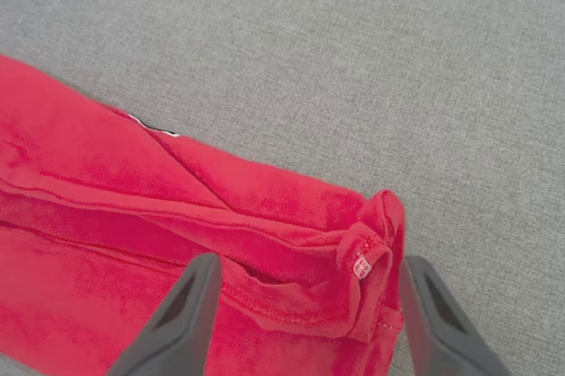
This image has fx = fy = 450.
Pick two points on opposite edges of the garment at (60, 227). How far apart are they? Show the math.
Physical span ≈ 13.6 cm
Edges: (4, 353), (115, 108)
Apparent span = √((115 - 4)² + (353 - 108)²) = 269 px
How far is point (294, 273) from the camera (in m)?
0.19
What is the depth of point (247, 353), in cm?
20.1
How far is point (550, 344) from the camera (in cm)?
20.3
